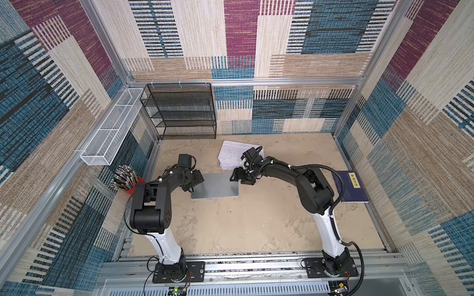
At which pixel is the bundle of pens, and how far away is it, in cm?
(125, 177), 83.4 cm
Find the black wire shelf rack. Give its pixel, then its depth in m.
(176, 111), 1.120 m
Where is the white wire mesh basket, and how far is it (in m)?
(104, 144), 0.734 m
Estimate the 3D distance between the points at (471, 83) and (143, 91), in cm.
118.4
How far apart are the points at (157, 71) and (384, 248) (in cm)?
132.5
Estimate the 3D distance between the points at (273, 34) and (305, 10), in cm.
14.0
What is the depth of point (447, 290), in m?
0.619
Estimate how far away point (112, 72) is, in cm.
85.5
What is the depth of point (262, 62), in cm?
89.8
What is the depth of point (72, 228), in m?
0.641
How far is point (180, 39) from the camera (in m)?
0.806
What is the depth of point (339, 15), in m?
0.752
